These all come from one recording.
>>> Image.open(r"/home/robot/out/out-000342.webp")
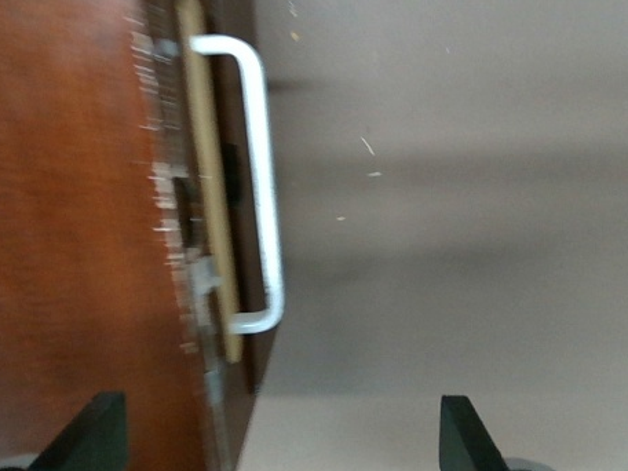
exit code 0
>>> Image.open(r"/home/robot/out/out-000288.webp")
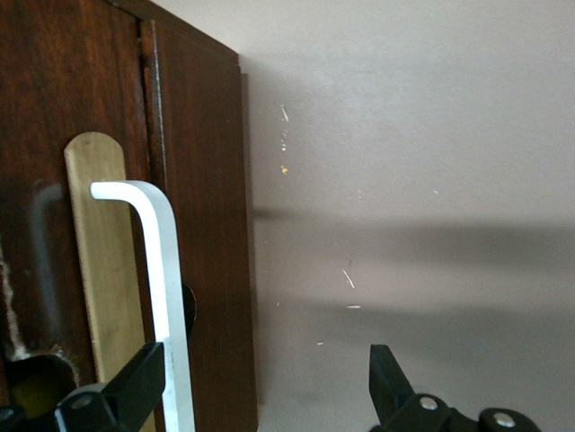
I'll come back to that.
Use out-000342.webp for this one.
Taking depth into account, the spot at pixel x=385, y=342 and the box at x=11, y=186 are 34 centimetres apart.
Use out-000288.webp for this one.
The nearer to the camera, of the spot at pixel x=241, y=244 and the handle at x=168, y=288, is the handle at x=168, y=288.
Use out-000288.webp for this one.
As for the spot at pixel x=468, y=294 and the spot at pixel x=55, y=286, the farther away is the spot at pixel x=468, y=294.
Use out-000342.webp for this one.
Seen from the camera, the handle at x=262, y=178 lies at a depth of 27 centimetres.
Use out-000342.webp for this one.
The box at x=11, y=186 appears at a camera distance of 24 centimetres.
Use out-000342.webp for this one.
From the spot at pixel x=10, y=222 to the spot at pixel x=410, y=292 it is 32 centimetres.
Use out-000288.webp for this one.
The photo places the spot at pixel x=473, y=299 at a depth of 26 centimetres.
